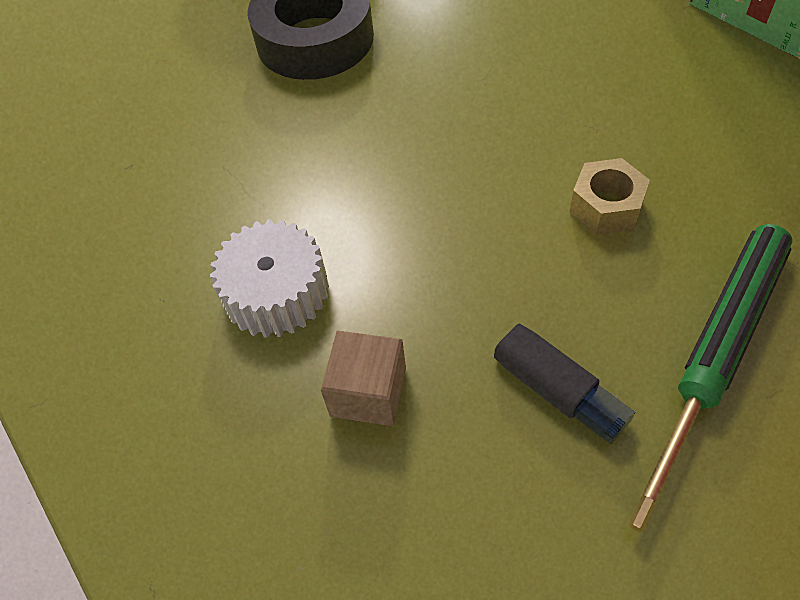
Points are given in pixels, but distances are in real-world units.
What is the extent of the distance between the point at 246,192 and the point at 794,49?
0.249 meters

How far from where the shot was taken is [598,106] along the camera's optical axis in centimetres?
33.6

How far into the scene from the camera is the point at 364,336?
10.05 inches

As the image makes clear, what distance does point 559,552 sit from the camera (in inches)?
9.27

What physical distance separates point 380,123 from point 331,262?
0.251 ft

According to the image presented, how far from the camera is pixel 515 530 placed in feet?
0.787

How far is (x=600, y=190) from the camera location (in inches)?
12.17

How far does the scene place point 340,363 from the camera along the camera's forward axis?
9.86 inches

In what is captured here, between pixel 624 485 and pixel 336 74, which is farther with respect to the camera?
pixel 336 74

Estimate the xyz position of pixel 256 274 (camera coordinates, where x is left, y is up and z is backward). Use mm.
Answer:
(52, 9, -277)

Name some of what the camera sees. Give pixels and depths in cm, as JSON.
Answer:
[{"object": "gear", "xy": [270, 278], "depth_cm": 27.5}]

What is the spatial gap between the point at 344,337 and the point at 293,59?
0.511ft

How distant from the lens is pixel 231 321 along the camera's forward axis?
28.8 centimetres

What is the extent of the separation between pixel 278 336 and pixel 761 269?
0.173 meters

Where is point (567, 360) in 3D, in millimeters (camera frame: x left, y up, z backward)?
(-56, -20, -258)

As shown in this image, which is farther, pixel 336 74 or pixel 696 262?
pixel 336 74

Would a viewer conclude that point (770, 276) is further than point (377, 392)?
Yes

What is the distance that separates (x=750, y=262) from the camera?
271 mm
